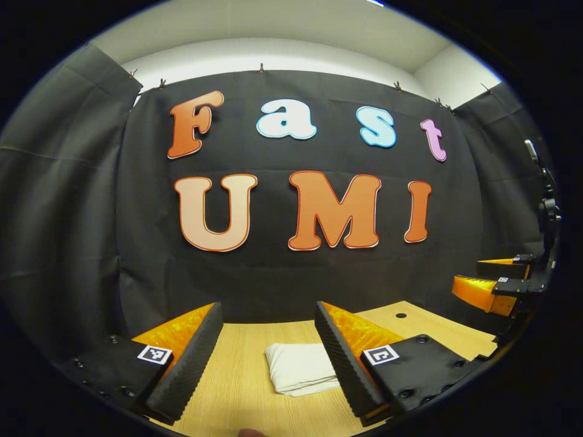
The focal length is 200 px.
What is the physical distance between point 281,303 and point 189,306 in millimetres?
416

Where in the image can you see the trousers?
(302, 367)

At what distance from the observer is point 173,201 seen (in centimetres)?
67.2

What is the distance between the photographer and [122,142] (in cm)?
55.8

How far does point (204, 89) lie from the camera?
0.64m

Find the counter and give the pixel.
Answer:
(239, 376)

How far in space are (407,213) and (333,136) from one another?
1.587ft

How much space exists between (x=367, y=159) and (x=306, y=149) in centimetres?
25.4

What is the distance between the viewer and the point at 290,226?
2.347ft

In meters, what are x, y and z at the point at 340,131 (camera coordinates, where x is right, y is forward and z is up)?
(0.213, 0.718, 0.409)

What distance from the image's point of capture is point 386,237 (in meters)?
0.74

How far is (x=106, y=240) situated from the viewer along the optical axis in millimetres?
497

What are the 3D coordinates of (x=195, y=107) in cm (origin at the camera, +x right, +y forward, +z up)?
(-40.4, 64.6, 56.3)

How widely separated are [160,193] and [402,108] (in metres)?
1.24

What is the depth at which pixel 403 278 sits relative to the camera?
776mm

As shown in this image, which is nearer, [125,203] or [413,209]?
[125,203]

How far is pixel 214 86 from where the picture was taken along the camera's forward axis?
64.8cm
